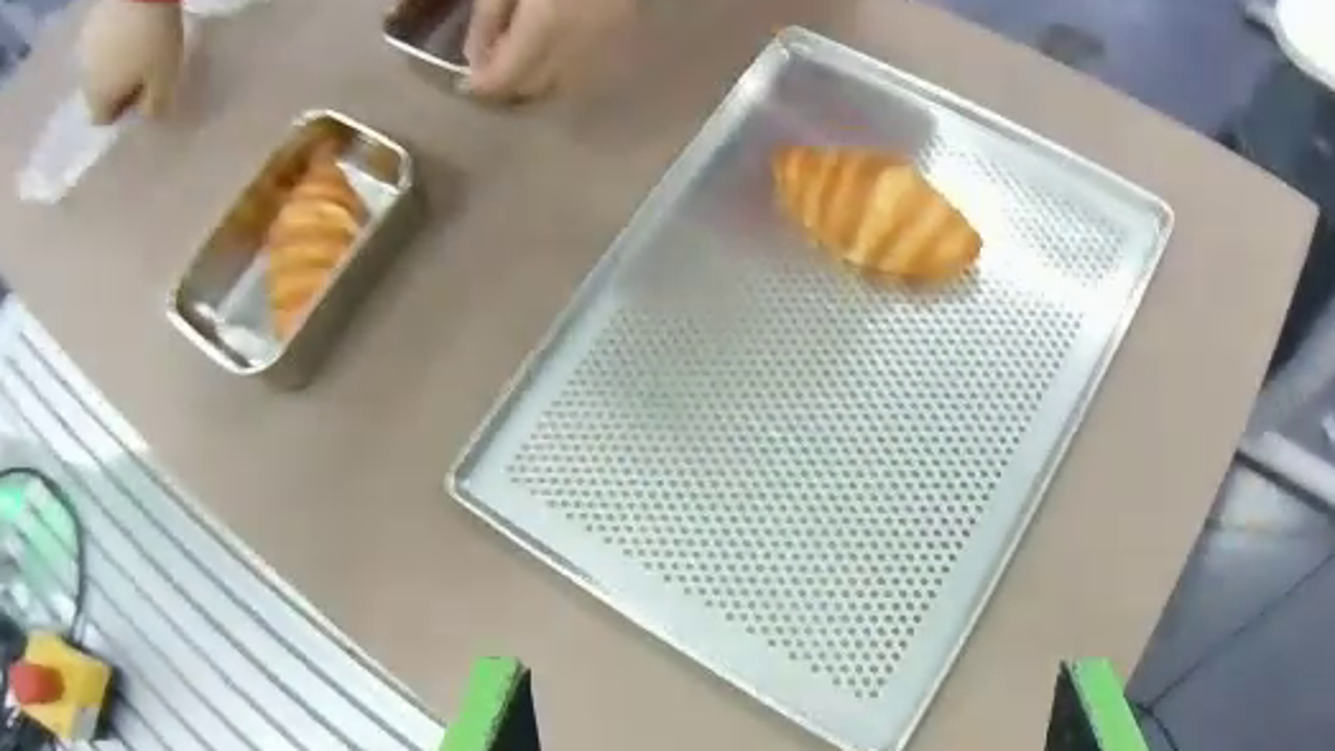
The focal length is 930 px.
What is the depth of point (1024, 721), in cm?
48.7
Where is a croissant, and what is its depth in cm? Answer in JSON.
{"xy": [866, 205], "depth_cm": 54.5}
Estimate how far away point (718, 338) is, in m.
0.569
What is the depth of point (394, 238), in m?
0.577
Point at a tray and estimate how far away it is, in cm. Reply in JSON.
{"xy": [787, 455], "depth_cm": 54.3}
